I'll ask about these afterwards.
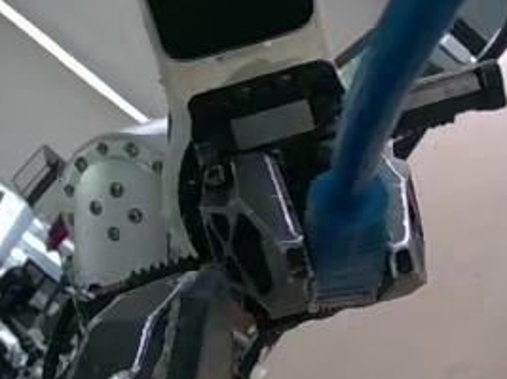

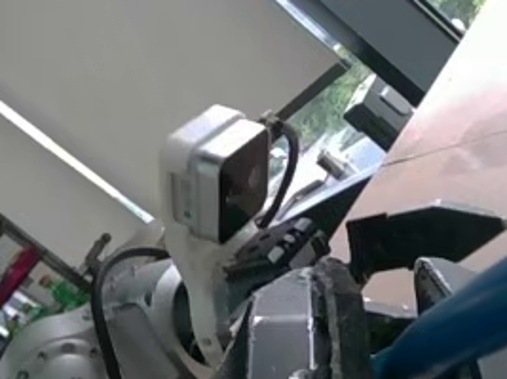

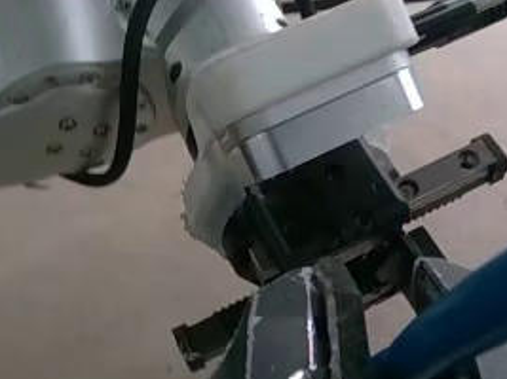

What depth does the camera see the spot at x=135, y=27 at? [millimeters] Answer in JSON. {"answer_mm": 231}
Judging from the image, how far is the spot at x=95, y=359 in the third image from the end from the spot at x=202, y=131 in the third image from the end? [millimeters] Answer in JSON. {"answer_mm": 119}
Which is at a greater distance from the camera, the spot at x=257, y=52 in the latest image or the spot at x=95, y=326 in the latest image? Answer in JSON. {"answer": "spot at x=95, y=326 in the latest image"}
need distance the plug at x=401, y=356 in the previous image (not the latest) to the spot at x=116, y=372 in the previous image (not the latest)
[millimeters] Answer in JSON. {"answer_mm": 310}
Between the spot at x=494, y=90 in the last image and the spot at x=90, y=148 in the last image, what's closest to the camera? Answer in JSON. {"answer": "spot at x=90, y=148 in the last image"}
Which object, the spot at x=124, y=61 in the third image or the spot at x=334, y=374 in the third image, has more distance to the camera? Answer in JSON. {"answer": "spot at x=124, y=61 in the third image"}
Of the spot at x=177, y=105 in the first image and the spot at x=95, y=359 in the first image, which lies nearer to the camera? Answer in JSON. {"answer": "spot at x=95, y=359 in the first image"}
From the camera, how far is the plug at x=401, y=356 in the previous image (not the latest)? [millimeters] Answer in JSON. {"answer_mm": 74}
